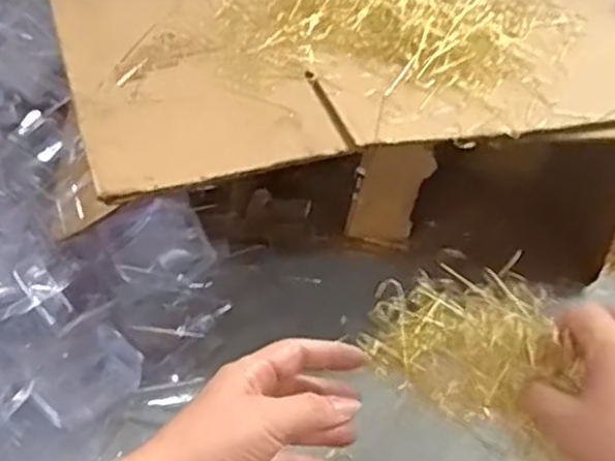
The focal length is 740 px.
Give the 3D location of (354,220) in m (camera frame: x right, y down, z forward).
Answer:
(0.045, -0.009, 0.770)

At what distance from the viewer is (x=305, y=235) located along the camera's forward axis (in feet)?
2.63

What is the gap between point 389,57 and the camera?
60.4 centimetres

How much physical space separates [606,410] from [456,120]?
0.25 metres

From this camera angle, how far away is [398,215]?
0.77 metres

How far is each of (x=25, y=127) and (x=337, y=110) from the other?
303 mm

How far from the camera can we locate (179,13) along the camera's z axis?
643 mm

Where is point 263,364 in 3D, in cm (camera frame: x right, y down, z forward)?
(-2.5, 7.3, 40.1)

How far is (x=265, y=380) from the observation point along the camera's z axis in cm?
39.6

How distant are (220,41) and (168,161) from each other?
0.15 metres

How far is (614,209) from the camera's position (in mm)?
693

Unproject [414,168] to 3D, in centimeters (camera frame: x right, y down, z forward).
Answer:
(10.0, -5.8, 73.0)

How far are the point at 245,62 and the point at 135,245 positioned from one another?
184mm

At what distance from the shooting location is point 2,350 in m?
0.51

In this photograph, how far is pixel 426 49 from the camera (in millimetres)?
612

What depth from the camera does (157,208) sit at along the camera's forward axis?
665 millimetres

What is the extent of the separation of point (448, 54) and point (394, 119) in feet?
0.33

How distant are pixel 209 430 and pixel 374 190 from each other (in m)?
0.44
